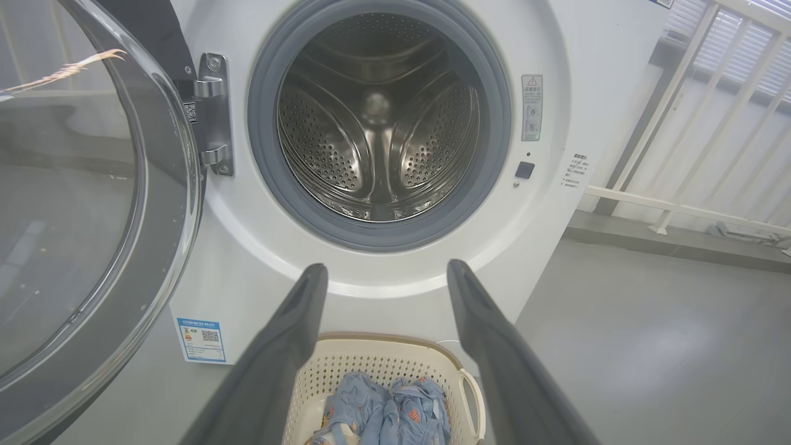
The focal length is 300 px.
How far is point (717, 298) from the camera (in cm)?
105.6
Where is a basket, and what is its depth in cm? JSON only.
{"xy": [388, 357], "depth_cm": 53.3}
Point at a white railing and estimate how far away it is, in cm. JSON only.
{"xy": [674, 206], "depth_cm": 133.2}
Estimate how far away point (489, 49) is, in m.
0.332
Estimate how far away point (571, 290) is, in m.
0.969
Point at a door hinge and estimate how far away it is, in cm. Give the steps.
Pixel: (201, 91)
Endpoints: (201, 58), (207, 166)
Apparent size = √((207 - 201)² + (166 - 58)²) = 108 px
Actual size ≈ 11.6 cm
Depth = focal length × actual size / apparent size = 300 × 11.6 / 108 = 32.2 cm
